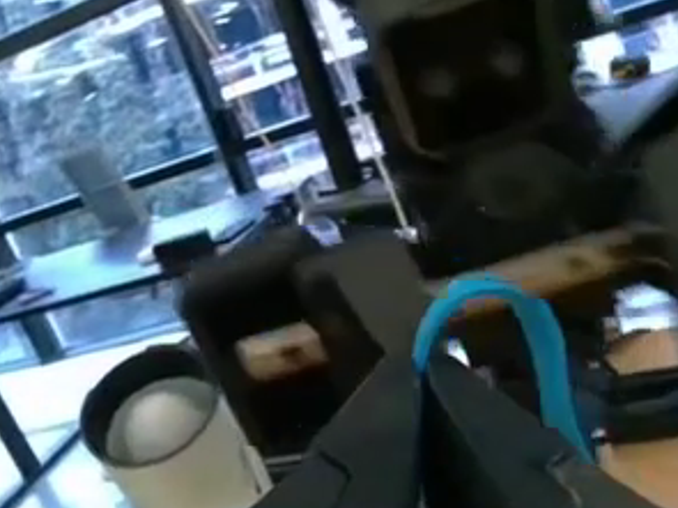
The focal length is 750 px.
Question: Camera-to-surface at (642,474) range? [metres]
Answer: Around 0.55 meters

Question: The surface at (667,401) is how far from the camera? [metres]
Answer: Around 0.58 meters

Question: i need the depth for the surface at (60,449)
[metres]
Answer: Around 3.15 meters

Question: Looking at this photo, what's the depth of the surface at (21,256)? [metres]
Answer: Around 3.95 meters

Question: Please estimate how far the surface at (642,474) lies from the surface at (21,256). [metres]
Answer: Around 3.90 meters

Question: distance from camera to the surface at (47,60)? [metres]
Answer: Around 3.59 meters

